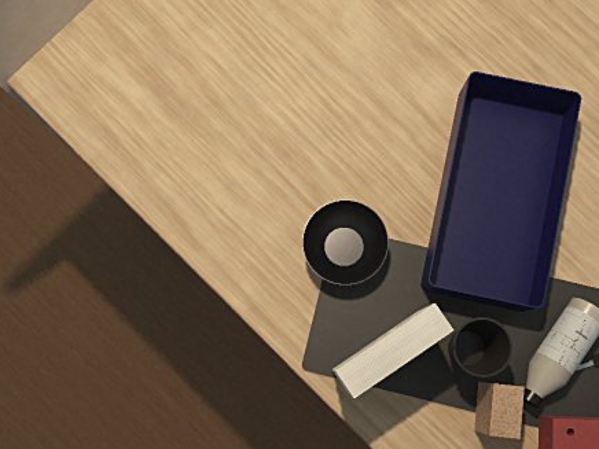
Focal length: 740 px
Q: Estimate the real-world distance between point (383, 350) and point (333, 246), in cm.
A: About 20.9 cm
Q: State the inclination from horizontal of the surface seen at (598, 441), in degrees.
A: About 0 deg
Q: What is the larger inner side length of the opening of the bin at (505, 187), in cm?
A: About 29.2 cm
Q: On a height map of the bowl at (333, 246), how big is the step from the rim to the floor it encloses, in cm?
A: About 4.0 cm
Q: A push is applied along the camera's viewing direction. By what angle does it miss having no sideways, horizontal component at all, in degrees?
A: About 11 deg
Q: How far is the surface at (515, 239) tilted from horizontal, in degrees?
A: About 0 deg
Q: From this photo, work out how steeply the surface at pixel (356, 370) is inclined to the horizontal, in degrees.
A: About 0 deg
